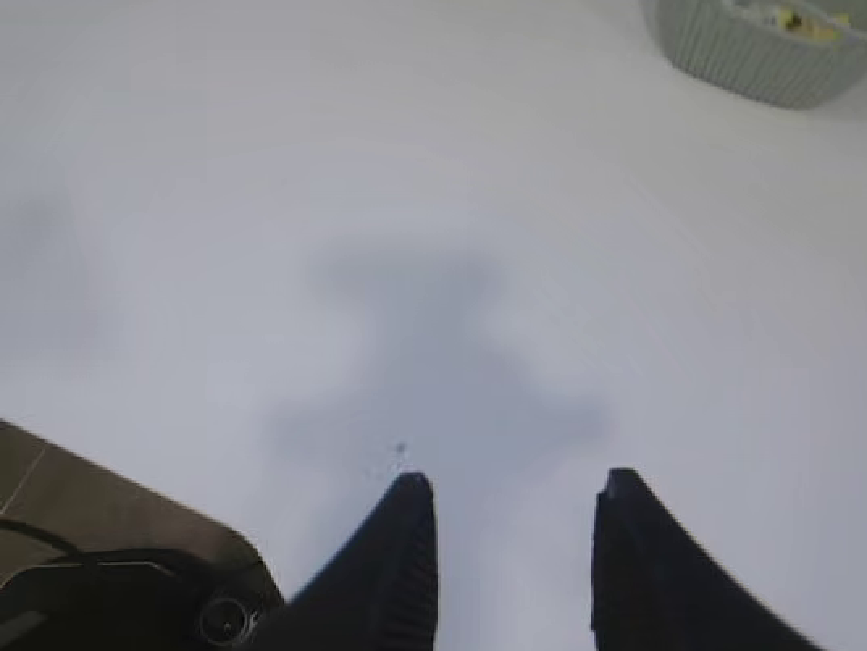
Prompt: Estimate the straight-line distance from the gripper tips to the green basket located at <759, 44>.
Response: The green basket located at <759, 44> is located 0.41 metres from the end effector's fingertips.

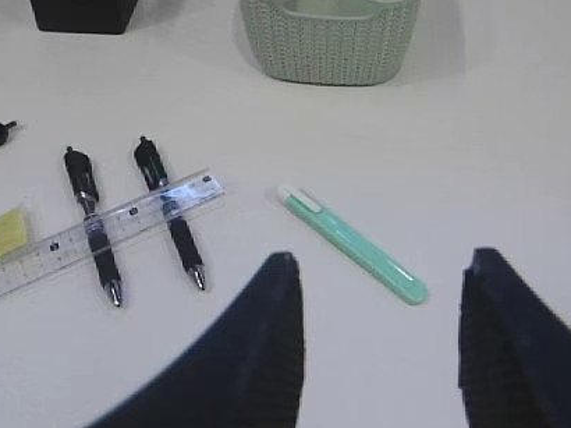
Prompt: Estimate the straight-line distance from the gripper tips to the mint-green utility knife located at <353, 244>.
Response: The mint-green utility knife located at <353, 244> is located 0.33 metres from the end effector's fingertips.

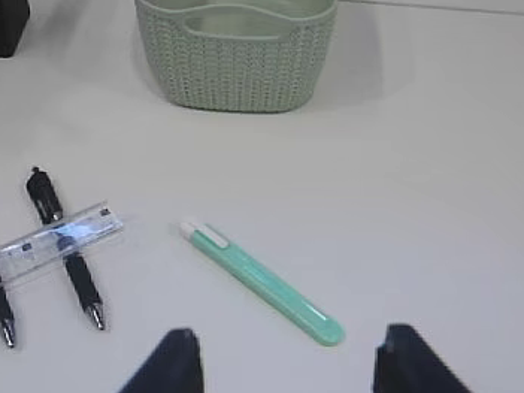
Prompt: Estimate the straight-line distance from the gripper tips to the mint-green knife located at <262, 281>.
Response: The mint-green knife located at <262, 281> is located 0.32 metres from the end effector's fingertips.

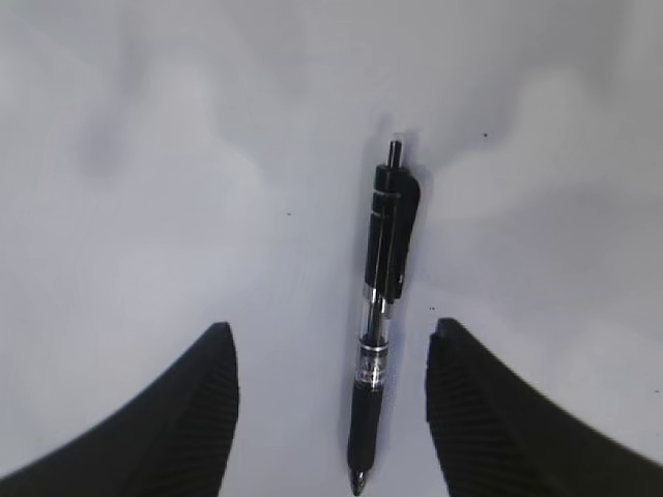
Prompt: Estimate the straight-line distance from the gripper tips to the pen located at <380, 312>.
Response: The pen located at <380, 312> is located 0.07 metres from the end effector's fingertips.

